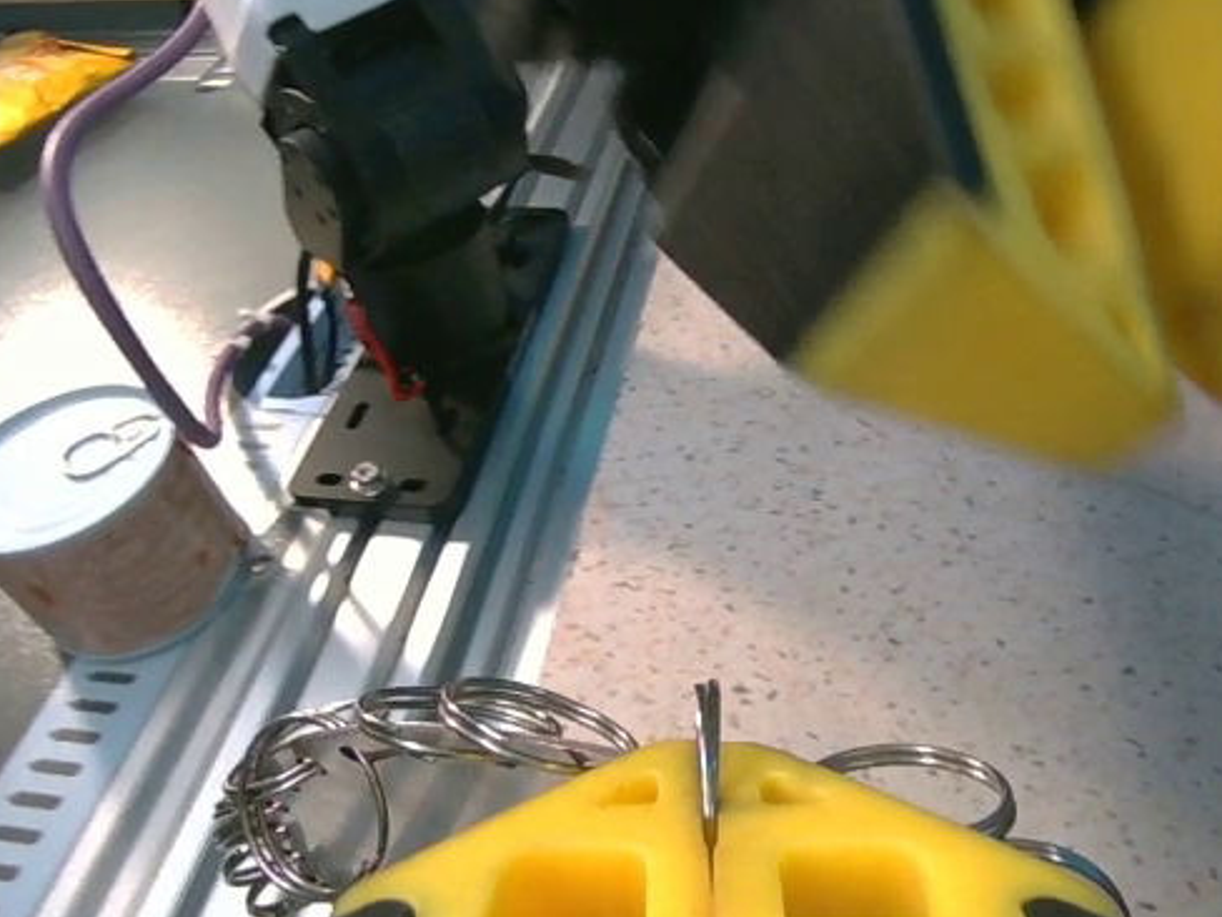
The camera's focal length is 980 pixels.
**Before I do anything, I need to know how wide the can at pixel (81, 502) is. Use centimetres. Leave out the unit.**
9.4

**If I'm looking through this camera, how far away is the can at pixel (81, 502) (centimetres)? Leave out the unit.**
30.8

